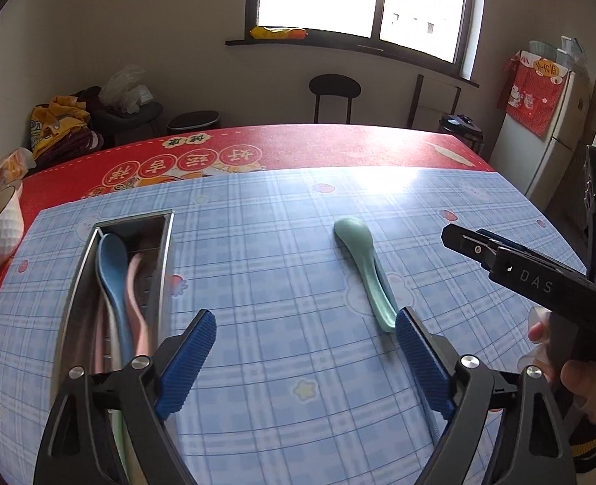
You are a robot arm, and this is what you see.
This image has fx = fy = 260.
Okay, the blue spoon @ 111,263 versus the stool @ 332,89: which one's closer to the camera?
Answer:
The blue spoon, by the look of it.
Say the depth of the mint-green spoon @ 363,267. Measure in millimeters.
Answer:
227 mm from the camera.
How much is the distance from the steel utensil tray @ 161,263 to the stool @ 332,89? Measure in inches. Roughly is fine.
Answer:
Looks like 45 in.
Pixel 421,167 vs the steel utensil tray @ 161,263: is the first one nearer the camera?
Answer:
no
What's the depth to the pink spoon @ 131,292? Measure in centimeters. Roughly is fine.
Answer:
Around 17 cm.
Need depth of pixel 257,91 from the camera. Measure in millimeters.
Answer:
Looks like 1021 mm.
